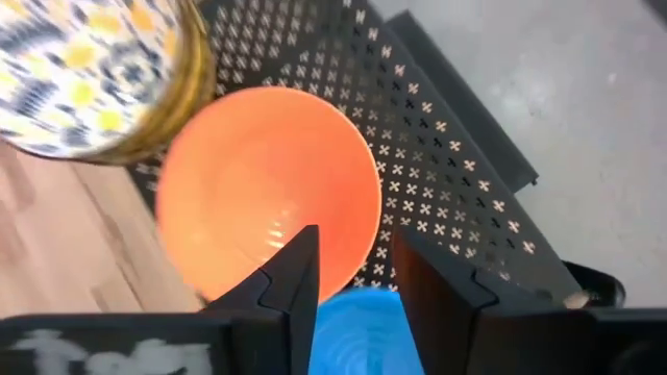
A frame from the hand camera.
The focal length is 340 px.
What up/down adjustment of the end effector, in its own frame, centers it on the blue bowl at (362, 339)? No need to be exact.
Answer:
Shift 4 in down.
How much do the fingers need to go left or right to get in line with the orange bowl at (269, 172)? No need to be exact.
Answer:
About 2 in to the left, I think.
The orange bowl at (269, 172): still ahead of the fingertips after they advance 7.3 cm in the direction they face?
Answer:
yes
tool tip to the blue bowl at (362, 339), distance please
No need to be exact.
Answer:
The blue bowl at (362, 339) is 5 in away.
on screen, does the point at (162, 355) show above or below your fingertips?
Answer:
The point at (162, 355) appears below the fingertips in the frame.
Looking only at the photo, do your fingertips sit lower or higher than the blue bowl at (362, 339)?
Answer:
In the photo, the fingertips appear higher than the blue bowl at (362, 339).
